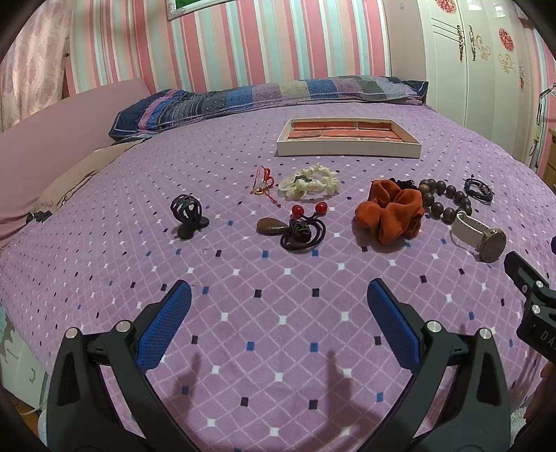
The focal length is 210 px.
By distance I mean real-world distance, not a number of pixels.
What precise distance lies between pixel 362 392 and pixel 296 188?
0.27 meters

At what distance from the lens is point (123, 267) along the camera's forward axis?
0.759 ft

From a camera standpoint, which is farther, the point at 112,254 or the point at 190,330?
the point at 112,254

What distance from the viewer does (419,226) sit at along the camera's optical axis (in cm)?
21.6

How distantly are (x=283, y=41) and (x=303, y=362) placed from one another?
1991 millimetres

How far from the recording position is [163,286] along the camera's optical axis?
0.20 meters

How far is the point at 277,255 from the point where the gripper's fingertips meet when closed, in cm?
9.6

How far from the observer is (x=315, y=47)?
52.54 inches

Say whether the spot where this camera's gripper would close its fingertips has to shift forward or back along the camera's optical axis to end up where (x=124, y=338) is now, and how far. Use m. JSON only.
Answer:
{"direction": "back", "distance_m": 0.075}

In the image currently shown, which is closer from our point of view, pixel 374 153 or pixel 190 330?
pixel 190 330

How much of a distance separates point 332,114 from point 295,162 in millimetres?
531

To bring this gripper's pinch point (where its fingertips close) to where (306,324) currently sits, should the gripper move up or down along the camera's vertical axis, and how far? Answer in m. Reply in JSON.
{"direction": "down", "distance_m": 0.051}

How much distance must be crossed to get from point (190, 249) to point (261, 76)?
1810mm

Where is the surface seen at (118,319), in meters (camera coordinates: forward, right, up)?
(0.173, -0.179, -0.110)

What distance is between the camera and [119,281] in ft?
0.70

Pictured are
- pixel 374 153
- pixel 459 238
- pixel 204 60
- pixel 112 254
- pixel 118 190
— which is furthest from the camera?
pixel 204 60

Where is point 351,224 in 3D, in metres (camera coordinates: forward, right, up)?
(0.250, 0.090, -0.003)

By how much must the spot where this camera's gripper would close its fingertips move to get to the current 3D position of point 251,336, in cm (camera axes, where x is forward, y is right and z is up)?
(3.2, -2.2, -6.2)

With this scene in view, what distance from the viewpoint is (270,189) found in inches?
13.40

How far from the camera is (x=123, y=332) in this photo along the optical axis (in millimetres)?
58

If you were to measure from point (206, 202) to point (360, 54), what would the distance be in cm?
190.0

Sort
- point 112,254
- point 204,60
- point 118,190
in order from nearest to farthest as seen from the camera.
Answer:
point 112,254 → point 118,190 → point 204,60

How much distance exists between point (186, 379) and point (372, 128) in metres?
0.72

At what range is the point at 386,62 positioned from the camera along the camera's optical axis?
1.31 meters

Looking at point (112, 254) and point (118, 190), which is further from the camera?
point (118, 190)

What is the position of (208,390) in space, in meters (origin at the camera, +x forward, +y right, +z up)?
(0.127, -0.056, -0.136)

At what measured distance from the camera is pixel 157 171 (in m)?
0.53
